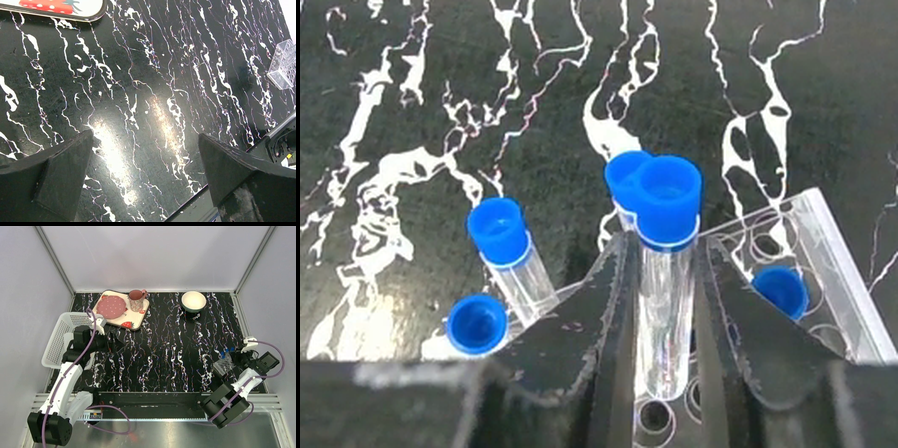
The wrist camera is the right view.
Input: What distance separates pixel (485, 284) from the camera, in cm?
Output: Approximately 25.1 cm.
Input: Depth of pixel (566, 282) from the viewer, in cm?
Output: Approximately 24.6 cm.
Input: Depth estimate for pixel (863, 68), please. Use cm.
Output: Approximately 24.5 cm.
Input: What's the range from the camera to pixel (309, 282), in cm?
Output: Approximately 26.1 cm.
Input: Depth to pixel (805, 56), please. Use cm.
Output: Approximately 25.0 cm.
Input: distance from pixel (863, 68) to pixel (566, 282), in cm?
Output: Approximately 14.0 cm.
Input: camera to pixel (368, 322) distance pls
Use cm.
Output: Approximately 25.4 cm.
